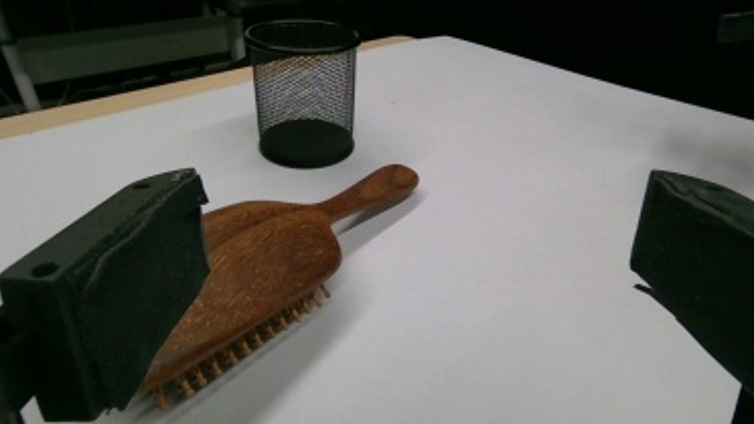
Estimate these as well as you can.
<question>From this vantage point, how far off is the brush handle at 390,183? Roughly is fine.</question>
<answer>About 31 centimetres</answer>
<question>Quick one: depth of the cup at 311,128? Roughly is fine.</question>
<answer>About 35 centimetres</answer>
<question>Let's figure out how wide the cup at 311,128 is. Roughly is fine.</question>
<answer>About 8 centimetres</answer>
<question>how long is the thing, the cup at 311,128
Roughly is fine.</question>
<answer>About 13 centimetres</answer>
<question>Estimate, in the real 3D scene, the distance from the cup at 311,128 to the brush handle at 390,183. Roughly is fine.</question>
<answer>About 8 centimetres</answer>
